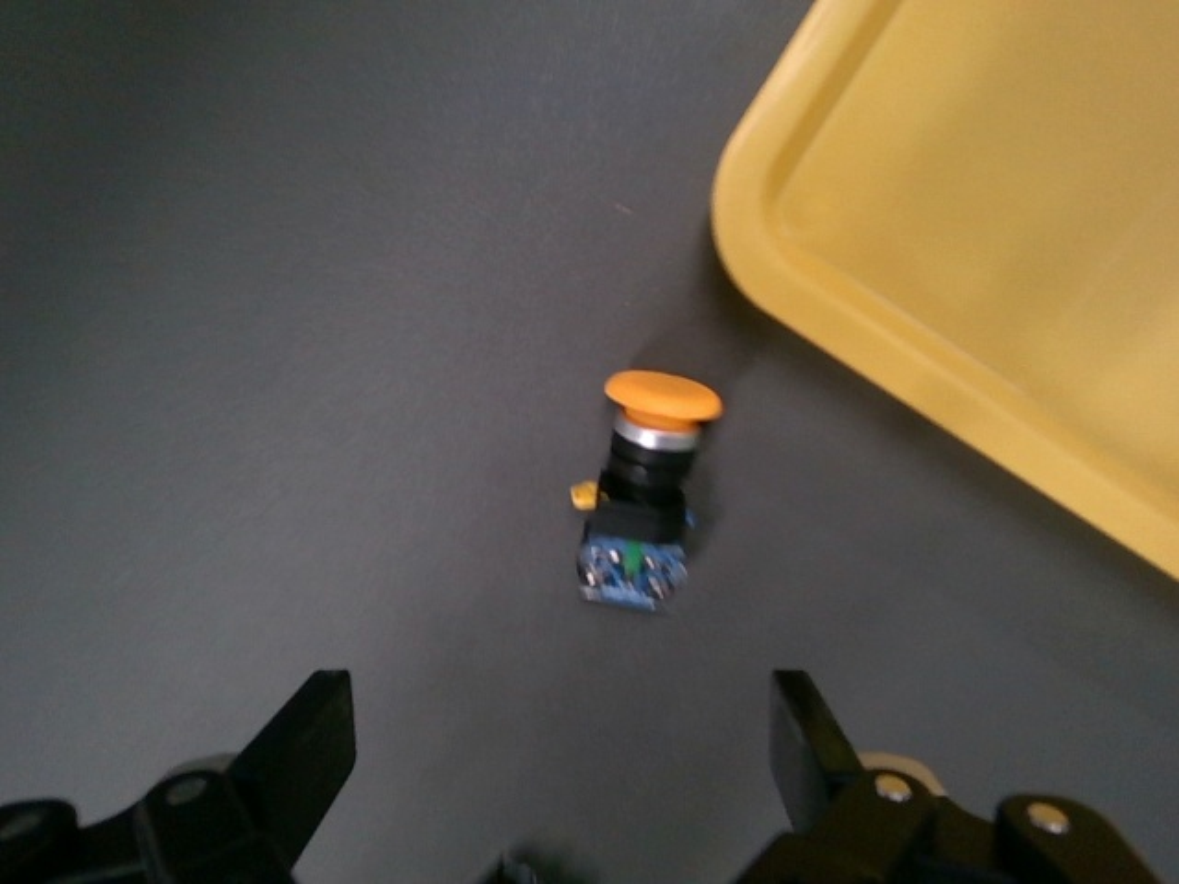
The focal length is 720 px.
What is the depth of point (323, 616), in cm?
27.0
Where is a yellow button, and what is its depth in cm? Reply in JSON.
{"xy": [656, 400], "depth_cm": 21.7}
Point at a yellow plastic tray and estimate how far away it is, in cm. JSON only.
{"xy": [947, 194], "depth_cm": 22.9}
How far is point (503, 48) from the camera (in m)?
0.222
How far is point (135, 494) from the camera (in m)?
0.259
